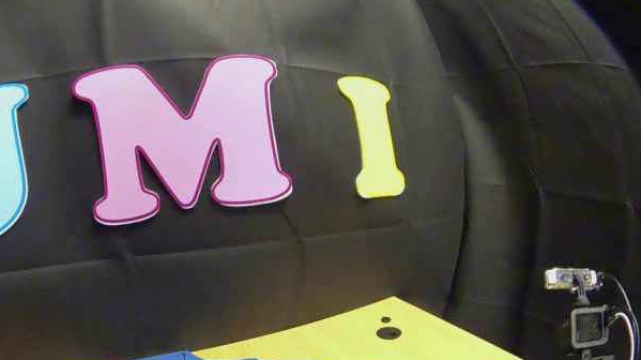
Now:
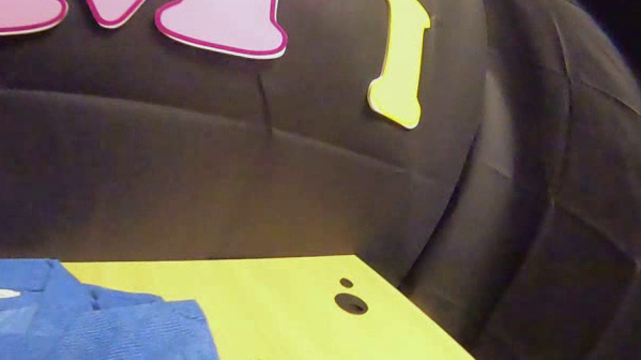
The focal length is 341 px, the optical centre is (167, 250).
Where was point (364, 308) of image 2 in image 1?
[399, 333]
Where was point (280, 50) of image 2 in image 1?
[289, 189]
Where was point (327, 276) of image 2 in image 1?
[371, 319]
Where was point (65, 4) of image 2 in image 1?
[157, 196]
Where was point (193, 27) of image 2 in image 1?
[234, 193]
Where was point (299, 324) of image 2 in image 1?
[351, 357]
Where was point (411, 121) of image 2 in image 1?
[398, 189]
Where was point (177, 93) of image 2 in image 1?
[236, 236]
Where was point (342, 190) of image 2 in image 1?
[364, 257]
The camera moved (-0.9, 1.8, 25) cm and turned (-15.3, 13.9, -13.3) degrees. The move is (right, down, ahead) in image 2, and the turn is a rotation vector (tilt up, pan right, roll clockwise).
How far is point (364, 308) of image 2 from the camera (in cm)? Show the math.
Match in image 1: (399, 333)
Lens distortion: too large to triangulate
Depth ≈ 43.7 cm
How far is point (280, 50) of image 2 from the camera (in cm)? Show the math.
Match in image 1: (289, 189)
Lens distortion: too large to triangulate
Depth ≈ 30.9 cm
